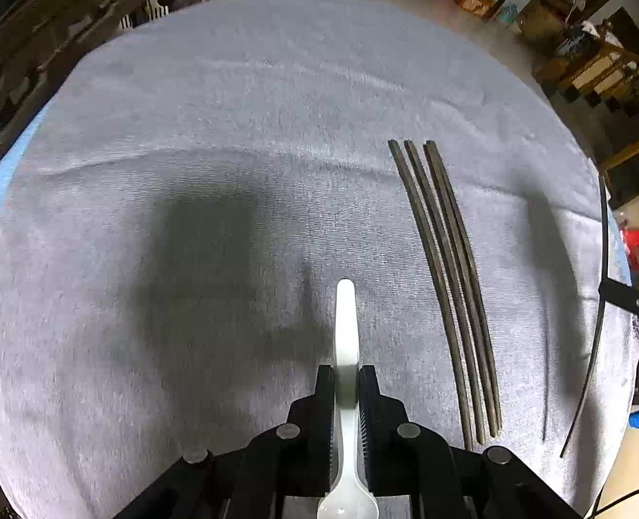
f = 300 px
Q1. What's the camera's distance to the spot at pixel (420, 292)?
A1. That's 7.7 in.

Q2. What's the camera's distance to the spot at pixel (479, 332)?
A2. That's 7.5 in.

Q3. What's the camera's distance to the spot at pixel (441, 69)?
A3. That's 12.3 in.

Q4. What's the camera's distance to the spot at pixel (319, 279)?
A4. That's 7.2 in.

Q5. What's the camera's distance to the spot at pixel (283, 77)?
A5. That's 9.4 in.

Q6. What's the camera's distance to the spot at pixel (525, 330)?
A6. That's 8.2 in.

